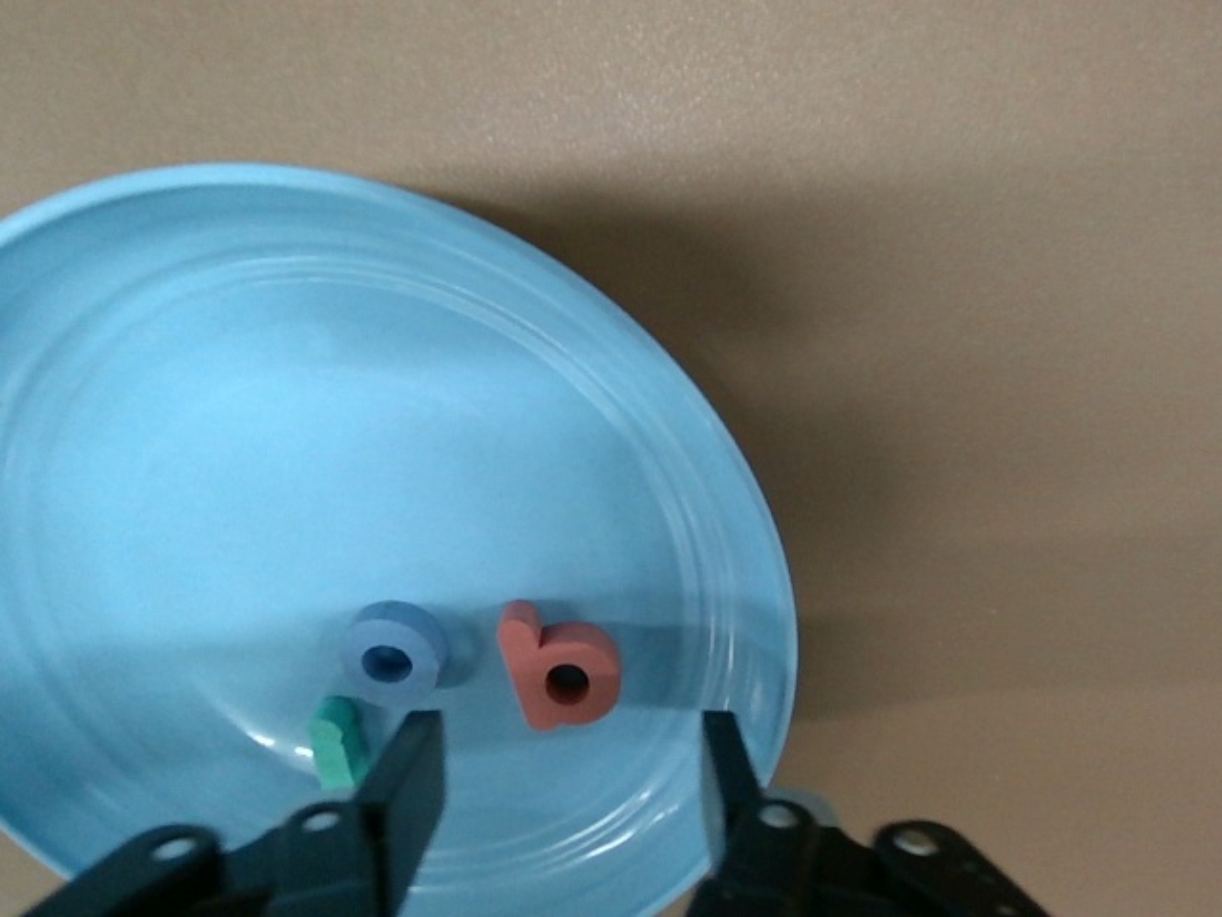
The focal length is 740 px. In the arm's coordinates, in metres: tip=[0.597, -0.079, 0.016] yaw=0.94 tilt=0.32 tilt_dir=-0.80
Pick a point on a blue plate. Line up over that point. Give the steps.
Blue plate: pixel (302, 396)
Spot straight below the gripper: (574, 717)
Offset right in the image ≈ -0.056 m
Offset up in the image ≈ 0.075 m
Image right, in the arm's axes = (cos(yaw), sin(yaw)) = (cos(0.94), sin(0.94)) = (0.590, 0.808)
Image up, in the arm's axes = (-sin(yaw), cos(yaw)) = (-0.808, 0.590)
Move = offset right · image right + offset up · image up = -0.056 · (0.590, 0.808) + 0.075 · (-0.808, 0.590) = (-0.094, -0.001) m
Target = tip + move = (0.597, -0.079) + (-0.094, -0.001) = (0.503, -0.080) m
Length of the move = √((-0.094)² + (-0.001)²) = 0.094 m
Lined up already (within 0.02 m)? 0.094 ≥ 0.02, so no
